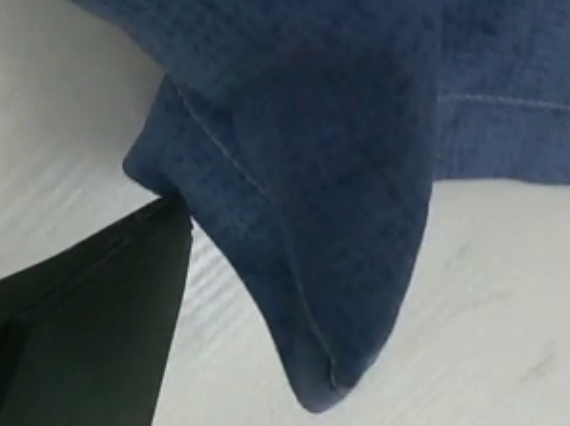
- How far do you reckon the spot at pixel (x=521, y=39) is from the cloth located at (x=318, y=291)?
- 0.075 m
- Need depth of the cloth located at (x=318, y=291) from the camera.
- That's 0.131 m.
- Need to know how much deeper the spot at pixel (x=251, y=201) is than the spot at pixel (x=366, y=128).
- My estimate is 0.025 m.
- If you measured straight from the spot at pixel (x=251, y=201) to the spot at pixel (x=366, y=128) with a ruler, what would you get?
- I'd say 0.033 m.
